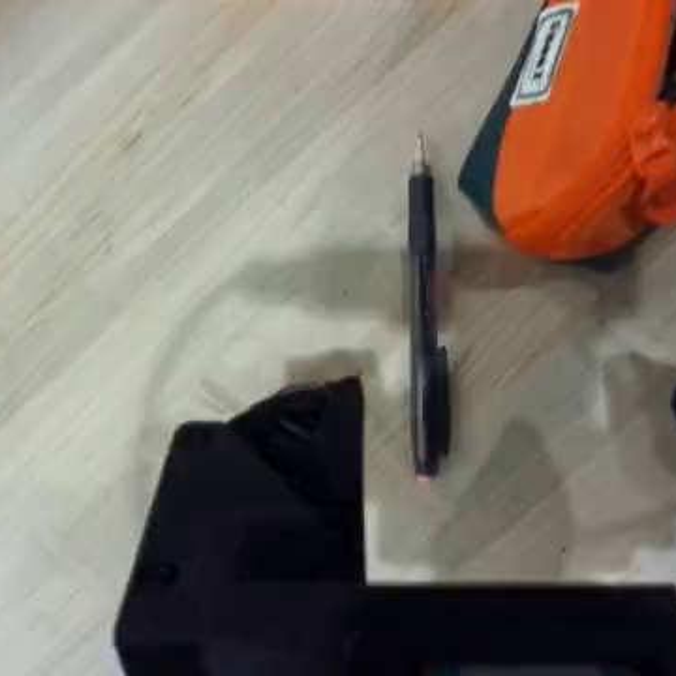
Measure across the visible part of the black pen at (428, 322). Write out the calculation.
Actual span: about 14.1 cm
Edge pixels: (426, 151), (430, 479)
Span in the image = sqrt((430 - 426)^2 + (479 - 151)^2) = 328 px
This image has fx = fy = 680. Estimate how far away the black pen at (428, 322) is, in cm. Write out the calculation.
Distance from the camera = focal length * actual span / span in the image = 680 * 14.1 / 328 = 29.2 cm
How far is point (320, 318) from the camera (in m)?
0.300
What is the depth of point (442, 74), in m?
0.297
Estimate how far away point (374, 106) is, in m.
0.299
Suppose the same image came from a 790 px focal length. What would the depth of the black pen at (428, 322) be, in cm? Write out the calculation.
Distance from the camera = focal length * actual span / span in the image = 790 * 14.1 / 328 = 34.0 cm
